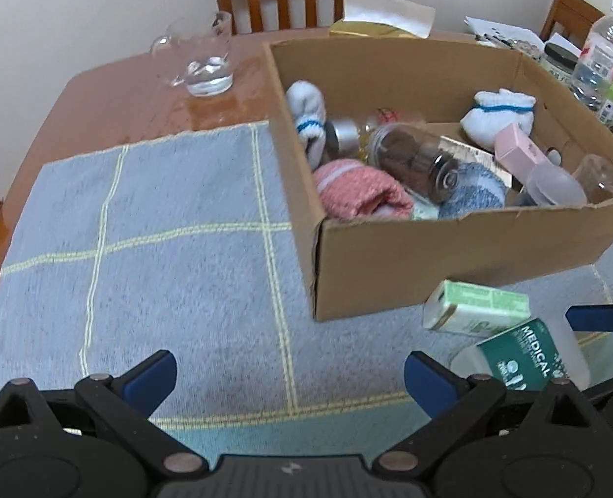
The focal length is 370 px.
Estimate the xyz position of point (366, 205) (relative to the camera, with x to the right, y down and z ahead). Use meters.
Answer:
(0.040, -0.029, 0.241)

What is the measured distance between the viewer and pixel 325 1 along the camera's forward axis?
925 mm

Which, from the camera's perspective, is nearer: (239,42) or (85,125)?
(85,125)

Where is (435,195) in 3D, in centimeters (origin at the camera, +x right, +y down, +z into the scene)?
(9.6, -4.0, 25.9)

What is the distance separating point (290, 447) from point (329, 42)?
0.314 m

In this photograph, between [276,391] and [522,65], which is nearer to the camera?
[276,391]

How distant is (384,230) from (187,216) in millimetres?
186

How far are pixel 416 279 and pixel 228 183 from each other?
0.185 m

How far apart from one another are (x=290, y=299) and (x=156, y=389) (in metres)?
0.144

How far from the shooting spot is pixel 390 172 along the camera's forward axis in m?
0.285

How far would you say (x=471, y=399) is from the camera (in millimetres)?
79

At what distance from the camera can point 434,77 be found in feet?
1.053

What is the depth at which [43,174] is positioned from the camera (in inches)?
13.29

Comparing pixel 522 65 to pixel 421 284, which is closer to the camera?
pixel 421 284

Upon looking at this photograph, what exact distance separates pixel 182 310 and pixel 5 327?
0.168m

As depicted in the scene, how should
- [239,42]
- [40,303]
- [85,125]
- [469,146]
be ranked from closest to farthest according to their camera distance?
[40,303]
[469,146]
[85,125]
[239,42]

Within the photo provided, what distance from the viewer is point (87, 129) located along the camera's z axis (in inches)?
15.24

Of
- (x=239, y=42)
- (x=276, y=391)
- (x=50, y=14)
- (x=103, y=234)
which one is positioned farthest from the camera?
(x=50, y=14)

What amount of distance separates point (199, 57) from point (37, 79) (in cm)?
99.6

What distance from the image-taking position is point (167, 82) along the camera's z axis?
0.420m

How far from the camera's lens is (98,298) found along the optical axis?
24.6cm

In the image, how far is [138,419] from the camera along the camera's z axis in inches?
2.66

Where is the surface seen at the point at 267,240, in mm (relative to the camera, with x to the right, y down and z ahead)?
(-29, -7, 277)
